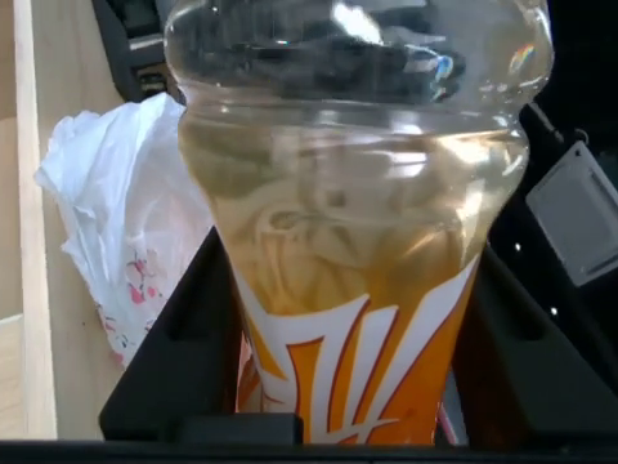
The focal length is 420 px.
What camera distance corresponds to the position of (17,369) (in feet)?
0.957

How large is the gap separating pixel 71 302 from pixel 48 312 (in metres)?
0.036

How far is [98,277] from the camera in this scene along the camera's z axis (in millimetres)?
294

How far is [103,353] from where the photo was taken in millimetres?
378

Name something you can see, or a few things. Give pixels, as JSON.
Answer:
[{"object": "bottle", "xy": [350, 195]}]

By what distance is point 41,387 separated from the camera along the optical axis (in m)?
0.285

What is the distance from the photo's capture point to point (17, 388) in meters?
0.286

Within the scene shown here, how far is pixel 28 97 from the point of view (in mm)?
391

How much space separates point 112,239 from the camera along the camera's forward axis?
0.323 meters

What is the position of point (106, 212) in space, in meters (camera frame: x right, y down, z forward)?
(-0.156, -0.015, 0.322)

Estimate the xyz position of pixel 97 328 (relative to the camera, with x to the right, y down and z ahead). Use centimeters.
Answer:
(-19.1, 8.7, 37.8)

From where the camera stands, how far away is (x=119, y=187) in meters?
0.328
